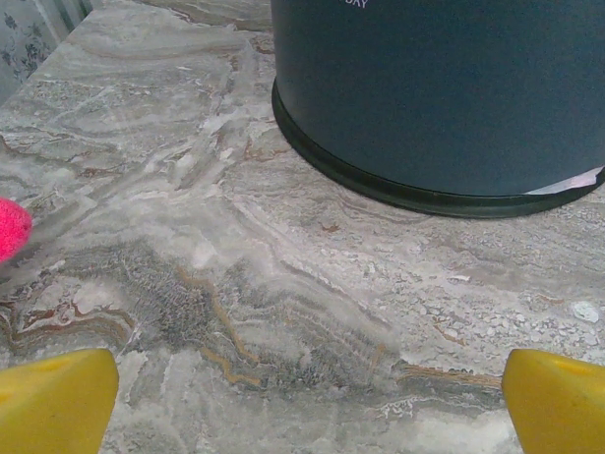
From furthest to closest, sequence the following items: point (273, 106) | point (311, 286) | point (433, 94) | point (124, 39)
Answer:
point (124, 39), point (273, 106), point (311, 286), point (433, 94)

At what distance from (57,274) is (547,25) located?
0.759ft

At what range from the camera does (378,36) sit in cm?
15.4

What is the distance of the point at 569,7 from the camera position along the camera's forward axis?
0.415 feet

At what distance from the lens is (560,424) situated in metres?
0.069

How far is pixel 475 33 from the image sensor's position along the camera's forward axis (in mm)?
137

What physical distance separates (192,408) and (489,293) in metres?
0.136

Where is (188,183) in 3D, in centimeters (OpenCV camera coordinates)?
(-6.6, -2.5, 22.4)

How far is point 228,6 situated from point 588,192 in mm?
342

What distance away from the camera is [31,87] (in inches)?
11.54

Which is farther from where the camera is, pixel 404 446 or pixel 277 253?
pixel 277 253

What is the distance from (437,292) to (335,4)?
0.432ft

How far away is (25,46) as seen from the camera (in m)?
0.362

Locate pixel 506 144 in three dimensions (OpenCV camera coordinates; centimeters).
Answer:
(9.1, -3.7, 17.0)

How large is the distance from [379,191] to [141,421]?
15.0 centimetres

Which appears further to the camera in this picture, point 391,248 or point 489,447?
point 391,248

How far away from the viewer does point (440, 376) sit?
0.152 m

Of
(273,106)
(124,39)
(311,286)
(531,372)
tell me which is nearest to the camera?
(531,372)

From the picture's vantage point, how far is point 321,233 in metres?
0.198

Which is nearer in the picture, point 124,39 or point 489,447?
point 489,447

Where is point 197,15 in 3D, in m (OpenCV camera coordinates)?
(-0.100, -0.201, 0.363)

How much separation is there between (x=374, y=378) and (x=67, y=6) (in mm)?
455

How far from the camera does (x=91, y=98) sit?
282mm
